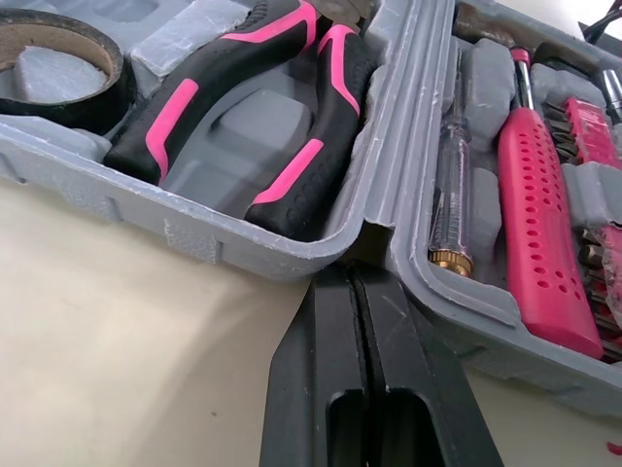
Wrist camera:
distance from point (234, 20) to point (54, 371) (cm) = 11
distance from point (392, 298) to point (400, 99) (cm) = 7
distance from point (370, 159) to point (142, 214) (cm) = 5
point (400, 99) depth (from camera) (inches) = 4
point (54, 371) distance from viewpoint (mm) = 78
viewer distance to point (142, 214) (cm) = 8
